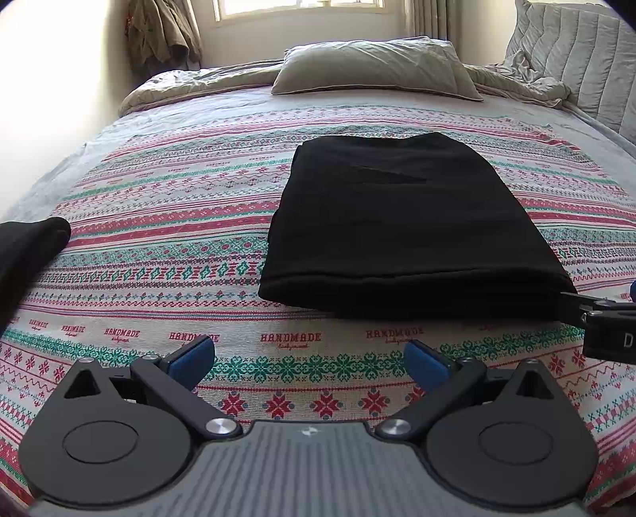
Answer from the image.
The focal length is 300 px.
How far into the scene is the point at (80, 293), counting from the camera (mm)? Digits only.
233
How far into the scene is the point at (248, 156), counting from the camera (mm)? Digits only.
403
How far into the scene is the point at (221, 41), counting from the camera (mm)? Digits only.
1699
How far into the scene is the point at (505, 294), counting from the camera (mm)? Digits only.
168
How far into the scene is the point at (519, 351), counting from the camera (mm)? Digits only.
160
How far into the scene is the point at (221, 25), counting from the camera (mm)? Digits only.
1615
